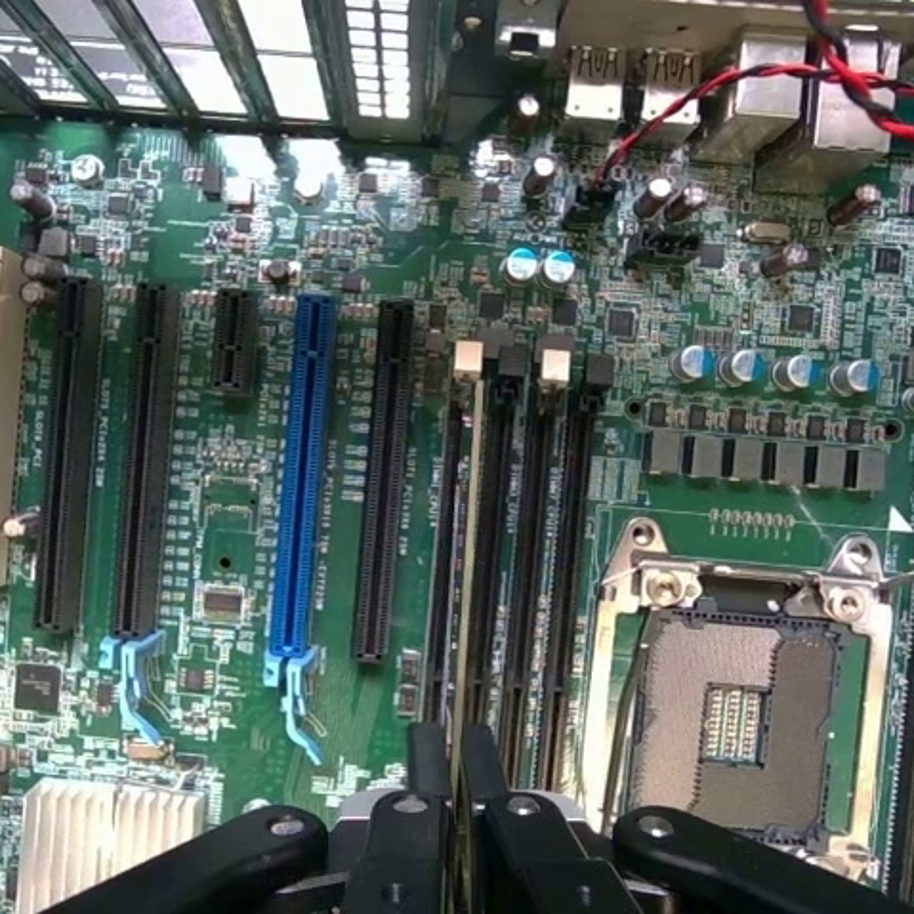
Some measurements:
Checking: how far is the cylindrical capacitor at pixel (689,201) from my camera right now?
Close to 18.1 cm.
